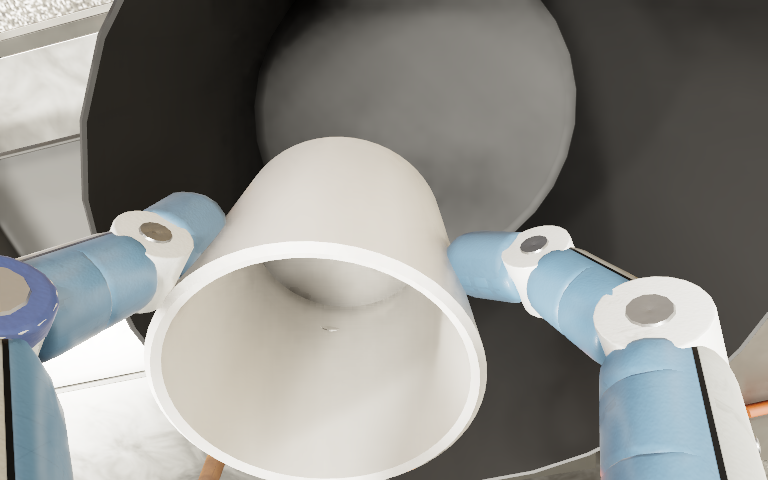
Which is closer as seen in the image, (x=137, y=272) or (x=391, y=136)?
(x=137, y=272)

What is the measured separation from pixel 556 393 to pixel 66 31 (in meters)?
0.589

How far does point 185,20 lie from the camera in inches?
9.10

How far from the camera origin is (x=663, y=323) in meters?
0.069

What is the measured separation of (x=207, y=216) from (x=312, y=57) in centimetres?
36.9

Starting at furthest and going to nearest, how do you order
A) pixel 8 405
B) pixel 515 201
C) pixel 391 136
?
pixel 515 201
pixel 391 136
pixel 8 405

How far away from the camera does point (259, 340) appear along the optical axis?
0.163 meters

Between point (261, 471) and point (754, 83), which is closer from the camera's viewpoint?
point (261, 471)

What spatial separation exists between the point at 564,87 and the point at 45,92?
20.83 inches

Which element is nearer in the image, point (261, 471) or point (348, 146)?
point (261, 471)

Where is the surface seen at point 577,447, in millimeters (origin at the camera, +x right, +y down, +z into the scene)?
(128, 138, 293)

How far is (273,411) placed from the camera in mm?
146

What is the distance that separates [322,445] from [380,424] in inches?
0.77

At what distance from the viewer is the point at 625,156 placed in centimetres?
37.4

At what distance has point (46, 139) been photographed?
472mm

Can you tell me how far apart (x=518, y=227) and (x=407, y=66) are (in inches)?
8.63

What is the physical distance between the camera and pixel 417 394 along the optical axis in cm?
14.4

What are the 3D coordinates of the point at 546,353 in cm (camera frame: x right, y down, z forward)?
(13.4, 9.4, 36.5)

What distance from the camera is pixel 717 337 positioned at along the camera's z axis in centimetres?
6.7

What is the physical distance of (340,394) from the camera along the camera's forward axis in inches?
6.26

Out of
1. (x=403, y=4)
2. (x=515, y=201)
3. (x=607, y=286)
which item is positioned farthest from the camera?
(x=515, y=201)

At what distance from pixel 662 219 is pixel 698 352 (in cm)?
31.0

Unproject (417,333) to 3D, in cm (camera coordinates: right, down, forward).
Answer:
(1.3, 3.5, 16.5)
